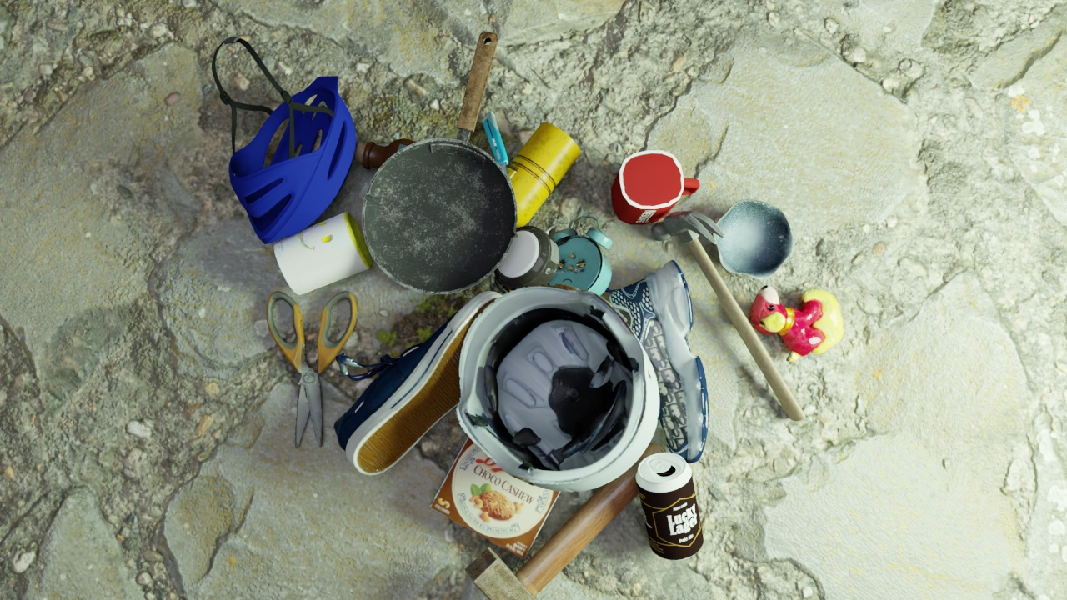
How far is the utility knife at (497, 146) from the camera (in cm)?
104.6
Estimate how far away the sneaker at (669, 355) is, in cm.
103.0
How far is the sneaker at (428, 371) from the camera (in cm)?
102.7
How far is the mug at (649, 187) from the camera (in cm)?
104.2
